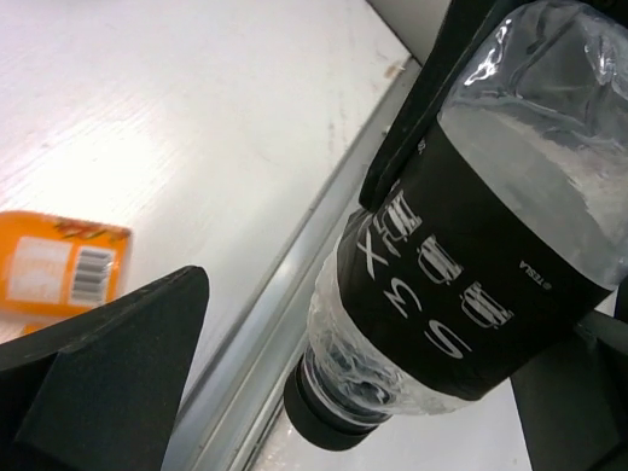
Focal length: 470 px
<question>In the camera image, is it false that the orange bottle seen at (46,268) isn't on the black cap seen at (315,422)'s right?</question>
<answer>no</answer>
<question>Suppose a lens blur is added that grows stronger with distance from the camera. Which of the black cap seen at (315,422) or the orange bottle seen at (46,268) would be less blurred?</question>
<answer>the black cap</answer>
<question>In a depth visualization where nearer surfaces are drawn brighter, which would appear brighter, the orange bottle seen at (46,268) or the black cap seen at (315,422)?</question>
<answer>the black cap</answer>
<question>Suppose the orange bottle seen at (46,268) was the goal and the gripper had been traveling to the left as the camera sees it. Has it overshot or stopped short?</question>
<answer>stopped short</answer>
